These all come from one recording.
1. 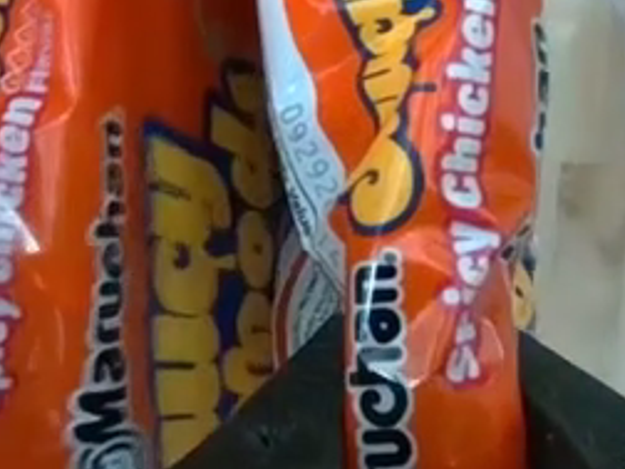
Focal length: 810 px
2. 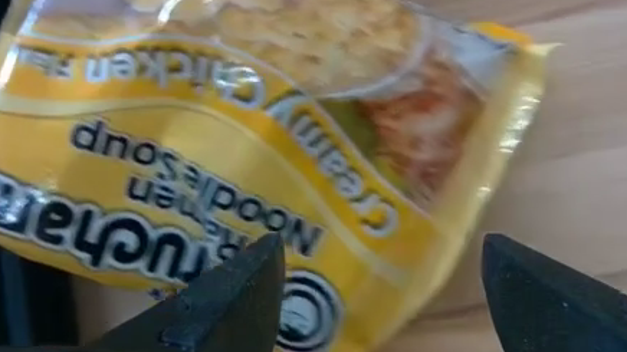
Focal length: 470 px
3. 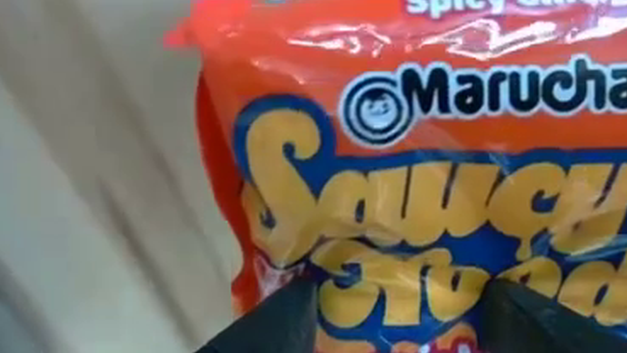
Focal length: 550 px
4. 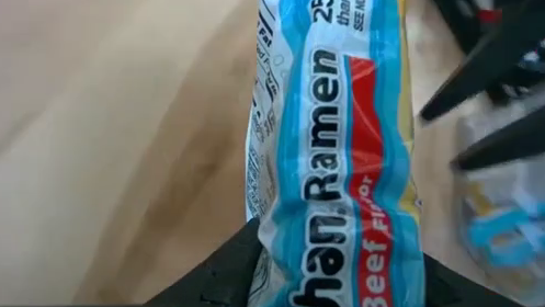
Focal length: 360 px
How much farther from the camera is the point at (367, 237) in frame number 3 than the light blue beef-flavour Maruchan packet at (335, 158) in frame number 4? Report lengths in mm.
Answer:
40mm
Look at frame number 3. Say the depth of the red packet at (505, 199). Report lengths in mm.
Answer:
92mm
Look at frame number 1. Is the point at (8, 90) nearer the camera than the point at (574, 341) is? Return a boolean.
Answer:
true
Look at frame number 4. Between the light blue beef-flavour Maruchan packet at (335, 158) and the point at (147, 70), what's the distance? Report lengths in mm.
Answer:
102mm
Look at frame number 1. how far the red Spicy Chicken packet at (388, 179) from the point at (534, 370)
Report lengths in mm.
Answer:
25mm
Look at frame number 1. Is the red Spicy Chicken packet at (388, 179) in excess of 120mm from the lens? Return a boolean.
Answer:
false
